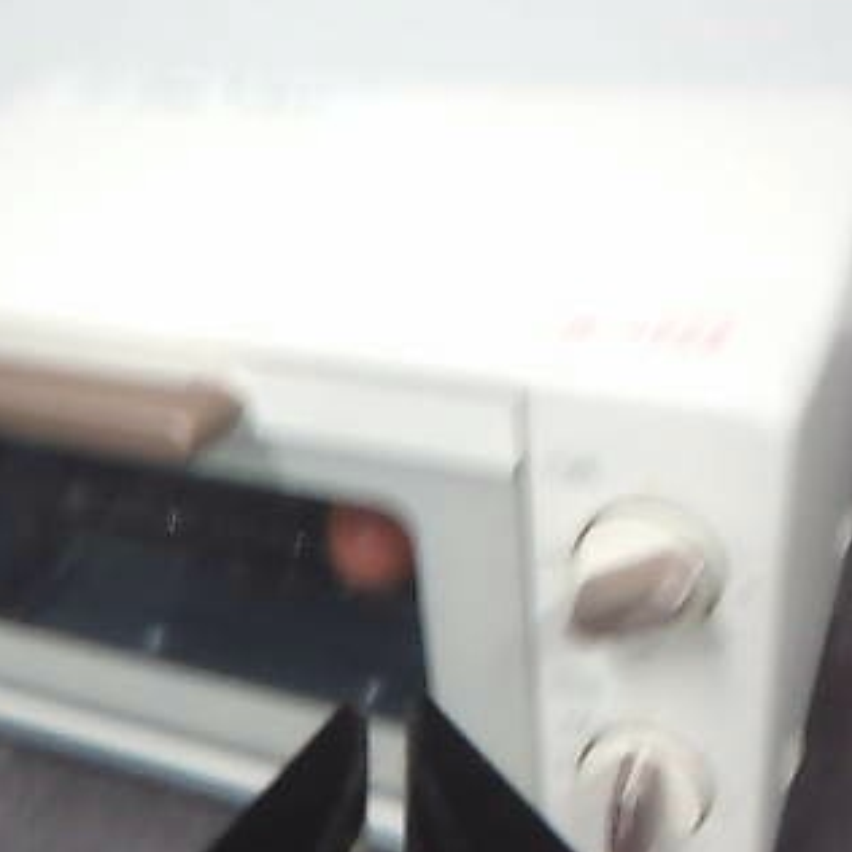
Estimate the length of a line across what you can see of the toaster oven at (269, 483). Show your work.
Real span ≈ 27.2 cm
Edges: (241, 795), (306, 94)
Span in pixels = √((306 - 241)² + (795 - 94)²) = 704 px
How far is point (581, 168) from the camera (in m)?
0.398
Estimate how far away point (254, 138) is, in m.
0.459
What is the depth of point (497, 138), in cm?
43.0
